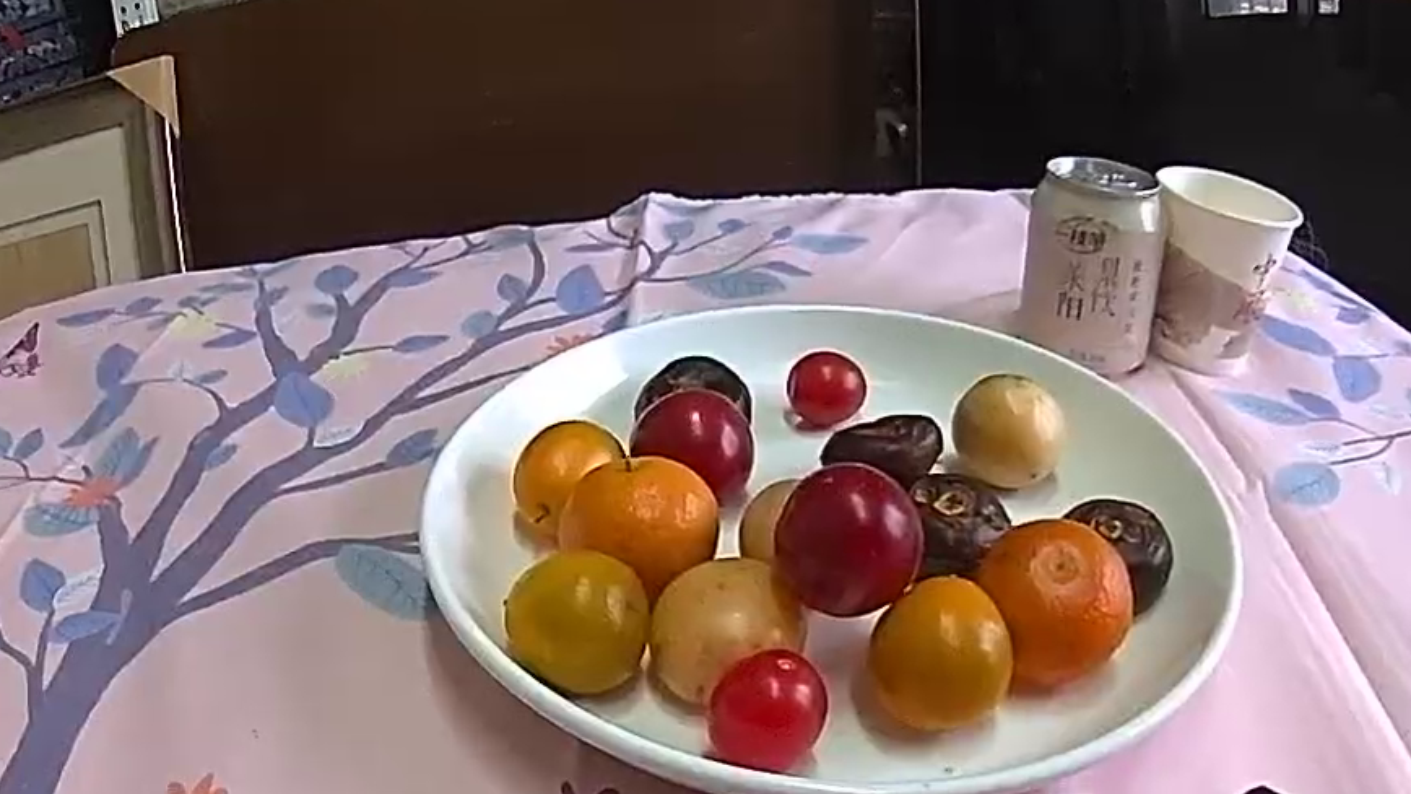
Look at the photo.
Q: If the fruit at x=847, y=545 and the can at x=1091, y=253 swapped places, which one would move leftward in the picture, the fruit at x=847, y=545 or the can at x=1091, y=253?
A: the can
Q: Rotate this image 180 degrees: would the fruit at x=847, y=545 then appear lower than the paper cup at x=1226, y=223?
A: no
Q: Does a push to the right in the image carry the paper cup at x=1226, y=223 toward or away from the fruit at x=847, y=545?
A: away from
